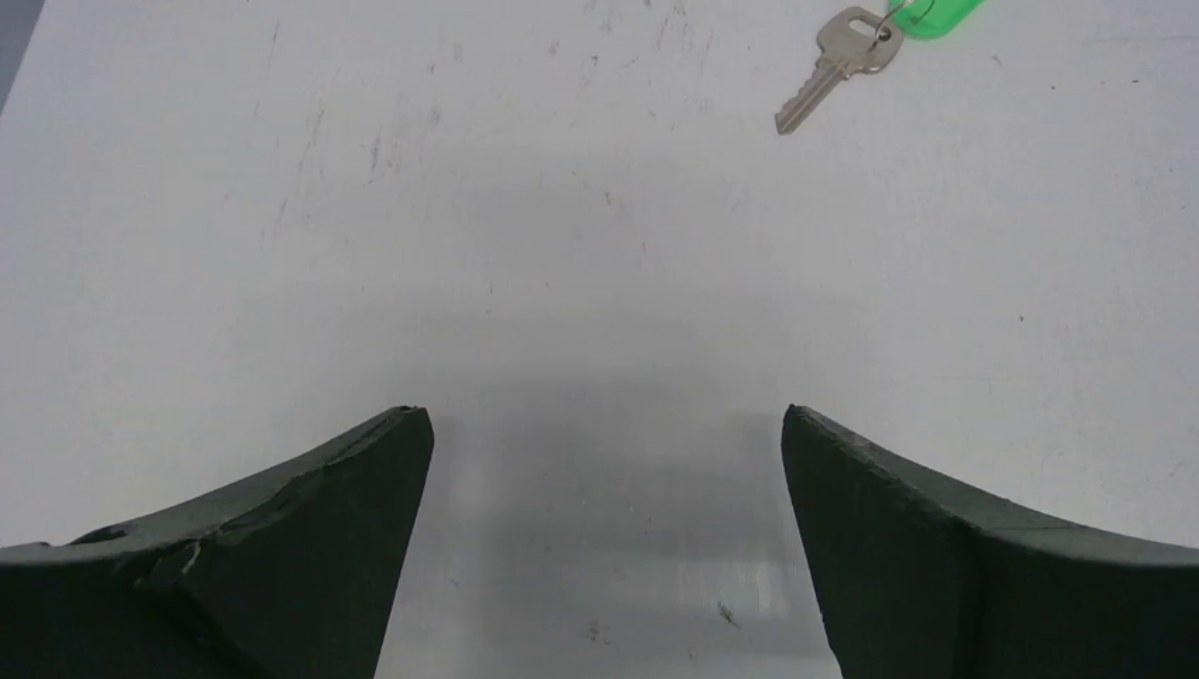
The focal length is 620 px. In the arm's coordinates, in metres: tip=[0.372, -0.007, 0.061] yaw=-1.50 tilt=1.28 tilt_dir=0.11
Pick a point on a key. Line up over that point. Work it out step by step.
Key: at (856, 55)
Going straight down, the gripper lands at: (615, 452)
Error right in the image: about 0.082 m
Error up in the image: about 0.128 m
Image right, in the arm's axes = (cos(yaw), sin(yaw)) = (cos(-1.50), sin(-1.50)) = (0.071, -0.997)
Image up, in the arm's axes = (-sin(yaw), cos(yaw)) = (0.997, 0.071)
Move = error right * image right + error up * image up = 0.082 * (0.071, -0.997) + 0.128 * (0.997, 0.071) = (0.133, -0.073) m
Goal = tip + move = (0.372, -0.007) + (0.133, -0.073) = (0.505, -0.080) m
Distance to move = sqrt(0.133^2 + (-0.073)^2) = 0.152 m
Lined up before moving (within 0.02 m)? 0.152 >= 0.02, so no
